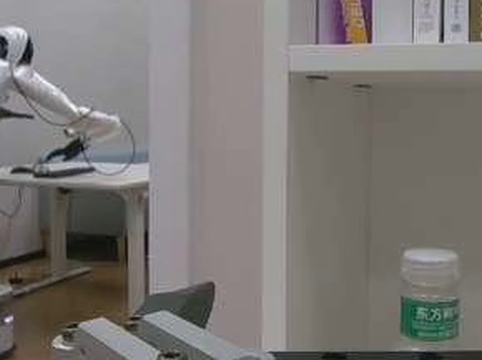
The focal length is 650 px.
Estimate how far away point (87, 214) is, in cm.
436.9
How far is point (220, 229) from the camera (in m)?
0.724
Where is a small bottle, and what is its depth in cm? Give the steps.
Pixel: (429, 322)
Endpoints: (401, 299), (457, 299)
Apparent size = 457 - 401 = 56 px
True size: about 3.8 cm
Depth = focal length * true size / apparent size = 650 * 3.8 / 56 = 44.1 cm
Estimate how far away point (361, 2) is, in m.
0.479
